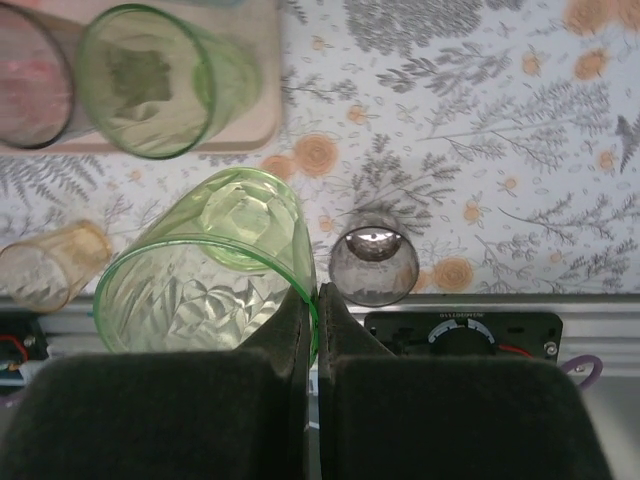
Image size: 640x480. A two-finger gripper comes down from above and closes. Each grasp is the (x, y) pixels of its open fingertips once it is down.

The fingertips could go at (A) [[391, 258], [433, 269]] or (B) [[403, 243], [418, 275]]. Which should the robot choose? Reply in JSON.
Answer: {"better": "A", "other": "finger_hits_object"}

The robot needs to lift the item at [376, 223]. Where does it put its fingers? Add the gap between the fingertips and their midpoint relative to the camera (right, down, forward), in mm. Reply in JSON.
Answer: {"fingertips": [[398, 262], [428, 262]], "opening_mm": 28, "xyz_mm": [90, 23, 388]}

